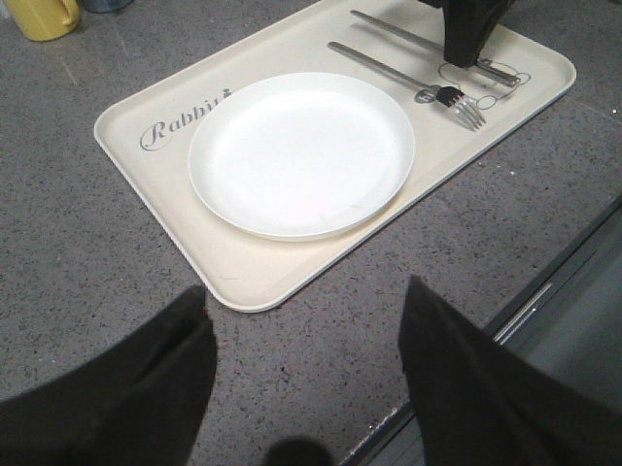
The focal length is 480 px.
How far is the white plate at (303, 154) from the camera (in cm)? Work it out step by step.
Real size ~ 18.0 cm
Edges: (190, 156), (413, 156)
Apparent size = 413 - 190 = 223 px
Distance from the camera = focal length * real size / apparent size = 480 * 18.0 / 223 = 38.7 cm
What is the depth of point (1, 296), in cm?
34.7
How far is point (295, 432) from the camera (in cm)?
27.5
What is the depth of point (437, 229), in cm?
35.0
